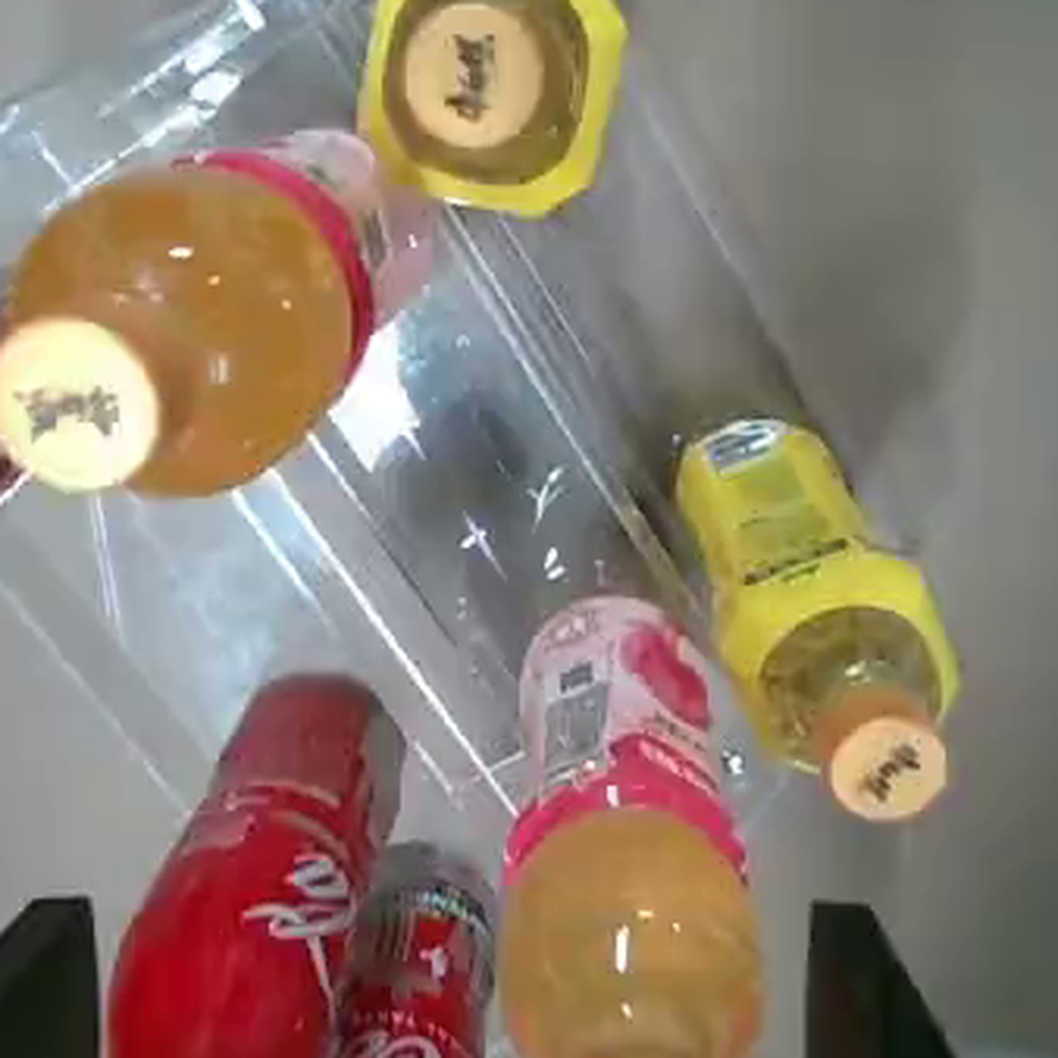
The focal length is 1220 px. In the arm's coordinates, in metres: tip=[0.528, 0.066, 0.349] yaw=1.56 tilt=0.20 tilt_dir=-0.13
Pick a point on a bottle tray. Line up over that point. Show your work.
Bottle tray: pixel (458, 446)
Going straight down, the gripper lands at: (539, 374)
Gap right in the picture ≈ -0.034 m
Gap up in the picture ≈ -0.030 m
Picture right, in the arm's axes = (cos(yaw), sin(yaw)) = (cos(1.56), sin(1.56)) = (0.011, 1.000)
Picture up, in the arm's axes = (-sin(yaw), cos(yaw)) = (-1.000, 0.011)
Move = gap right · picture right + gap up · picture up = -0.034 · (0.011, 1.000) + (-0.030) · (-1.000, 0.011) = (0.030, -0.034) m
New position = tip + move = (0.528, 0.066) + (0.030, -0.034) = (0.558, 0.032) m
Length of the move = √(0.030² + (-0.034)²) = 0.045 m
Already lined up (within 0.02 m)? 0.045 ≥ 0.02, so no
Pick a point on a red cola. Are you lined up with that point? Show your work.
Red cola: pixel (264, 899)
Going straight down, the gripper lands at: (539, 374)
Gap right in the picture ≈ -0.054 m
Gap up in the picture ≈ -0.067 m
Picture right, in the arm's axes = (cos(yaw), sin(yaw)) = (cos(1.56), sin(1.56)) = (0.011, 1.000)
Picture up, in the arm's axes = (-sin(yaw), cos(yaw)) = (-1.000, 0.011)
Move = gap right · picture right + gap up · picture up = -0.054 · (0.011, 1.000) + (-0.067) · (-1.000, 0.011) = (0.066, -0.055) m
New position = tip + move = (0.528, 0.066) + (0.066, -0.055) = (0.594, 0.011) m
Length of the move = √(0.066² + (-0.055)²) = 0.086 m
Lined up (within 0.02 m)? 0.086 ≥ 0.02, so no
